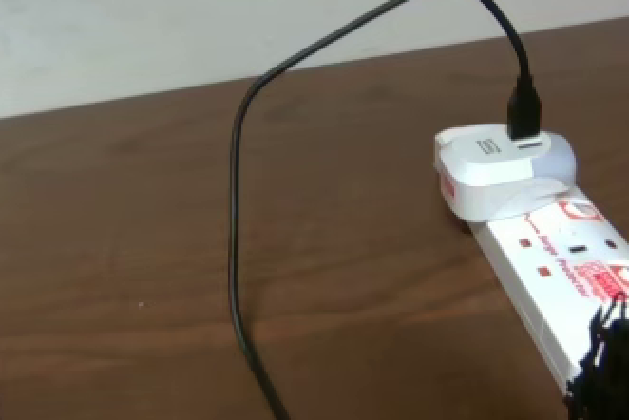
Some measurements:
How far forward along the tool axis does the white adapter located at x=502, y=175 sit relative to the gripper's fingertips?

Roughly 236 mm

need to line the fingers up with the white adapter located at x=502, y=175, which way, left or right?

Right

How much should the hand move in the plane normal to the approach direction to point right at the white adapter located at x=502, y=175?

Right by 126 mm, down by 77 mm

